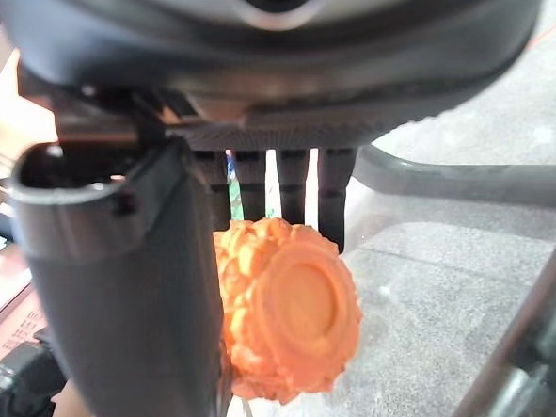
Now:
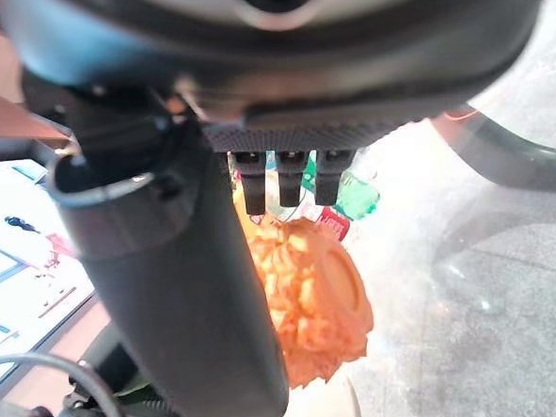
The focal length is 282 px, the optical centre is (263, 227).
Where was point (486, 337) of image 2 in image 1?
[377, 324]
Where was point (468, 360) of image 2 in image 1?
[364, 347]
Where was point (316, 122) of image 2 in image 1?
on the gripper
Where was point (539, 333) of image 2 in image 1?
[414, 315]
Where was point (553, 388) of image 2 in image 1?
[428, 361]
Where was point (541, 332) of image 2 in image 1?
[415, 314]
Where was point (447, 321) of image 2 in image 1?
hidden
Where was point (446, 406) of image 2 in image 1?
[351, 391]
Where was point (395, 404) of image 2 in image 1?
[311, 399]
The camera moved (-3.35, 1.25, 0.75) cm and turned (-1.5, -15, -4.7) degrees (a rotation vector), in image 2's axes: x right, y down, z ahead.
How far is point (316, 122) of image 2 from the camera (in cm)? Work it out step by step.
In image 1: it moves with the camera, so can't triangulate
Estimated depth: about 5.5 cm
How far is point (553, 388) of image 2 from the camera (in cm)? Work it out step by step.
In image 1: (428, 361)
Lens distortion: too large to triangulate
Estimated depth: about 36.4 cm
